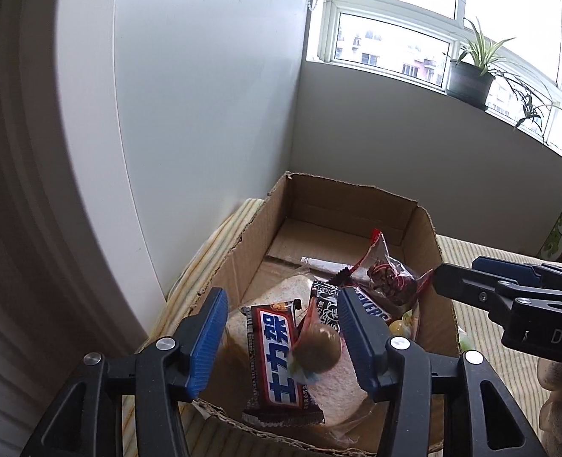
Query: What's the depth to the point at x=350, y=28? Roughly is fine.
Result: Roughly 41 in from the viewpoint.
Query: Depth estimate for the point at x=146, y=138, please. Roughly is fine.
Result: Roughly 5 in from the viewpoint.
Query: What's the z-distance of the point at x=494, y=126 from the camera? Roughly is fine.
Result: Its depth is about 21 in.
